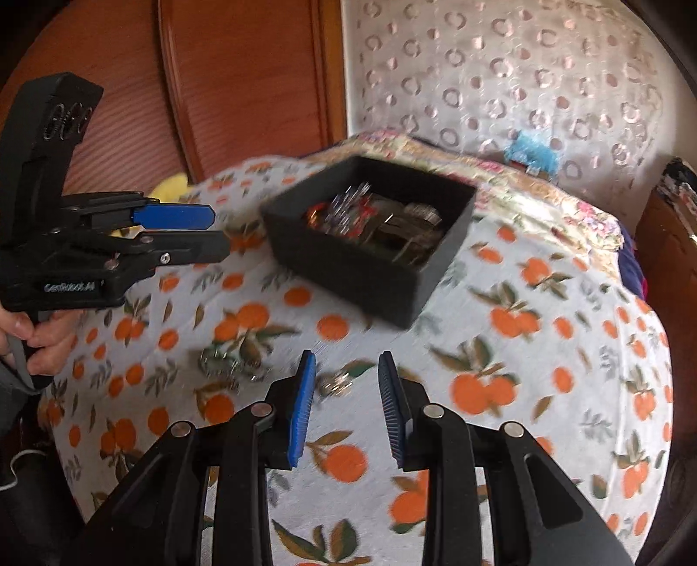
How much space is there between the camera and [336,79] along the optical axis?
63.75 inches

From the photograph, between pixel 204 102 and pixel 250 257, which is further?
pixel 204 102

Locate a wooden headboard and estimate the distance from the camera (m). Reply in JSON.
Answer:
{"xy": [244, 78], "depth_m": 0.687}

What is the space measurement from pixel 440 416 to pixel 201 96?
100.4 cm

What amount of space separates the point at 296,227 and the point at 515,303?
0.174 metres

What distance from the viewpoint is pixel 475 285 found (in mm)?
196

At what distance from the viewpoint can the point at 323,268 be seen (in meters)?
0.182

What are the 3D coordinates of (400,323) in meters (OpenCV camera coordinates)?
(0.034, 0.019, 0.168)

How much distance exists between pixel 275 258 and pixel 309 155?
0.988m

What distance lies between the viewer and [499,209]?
79.7 cm

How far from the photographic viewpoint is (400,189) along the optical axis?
0.235 meters

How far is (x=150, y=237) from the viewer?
4.00 inches

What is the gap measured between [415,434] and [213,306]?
18.2cm

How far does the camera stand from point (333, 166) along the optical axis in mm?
226

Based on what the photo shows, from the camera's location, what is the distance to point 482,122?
1.410 metres

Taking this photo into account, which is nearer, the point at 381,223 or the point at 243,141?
the point at 381,223

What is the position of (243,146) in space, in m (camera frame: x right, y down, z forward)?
(-0.394, -0.565, 0.860)

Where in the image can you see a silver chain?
[222, 365]

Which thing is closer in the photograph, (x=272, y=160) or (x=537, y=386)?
(x=537, y=386)
